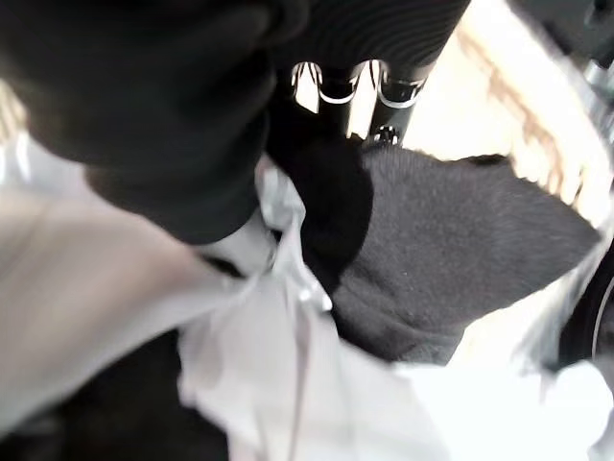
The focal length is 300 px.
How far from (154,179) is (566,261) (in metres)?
0.12

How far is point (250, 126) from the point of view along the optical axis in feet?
0.24

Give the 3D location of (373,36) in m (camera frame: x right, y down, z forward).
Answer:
(0.018, -0.046, 0.067)

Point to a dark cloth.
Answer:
(326,192)

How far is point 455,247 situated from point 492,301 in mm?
21

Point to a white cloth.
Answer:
(289, 384)

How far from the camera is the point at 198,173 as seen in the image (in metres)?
0.07

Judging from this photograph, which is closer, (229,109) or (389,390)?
(229,109)

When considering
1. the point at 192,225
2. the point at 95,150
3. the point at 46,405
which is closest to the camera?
the point at 95,150

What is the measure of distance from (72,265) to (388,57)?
0.15 metres

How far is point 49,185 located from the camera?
14.7 centimetres

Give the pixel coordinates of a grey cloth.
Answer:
[460,230]

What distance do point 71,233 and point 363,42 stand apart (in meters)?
0.15

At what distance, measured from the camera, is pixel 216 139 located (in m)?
0.06

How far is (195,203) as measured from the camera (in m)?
0.08

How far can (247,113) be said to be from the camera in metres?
0.06

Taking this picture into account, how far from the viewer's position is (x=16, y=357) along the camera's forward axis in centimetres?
12.5

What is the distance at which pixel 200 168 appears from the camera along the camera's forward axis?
69 millimetres

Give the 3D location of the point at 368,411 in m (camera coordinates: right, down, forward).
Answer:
(0.032, 0.070, 0.129)

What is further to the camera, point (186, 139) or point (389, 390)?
point (389, 390)
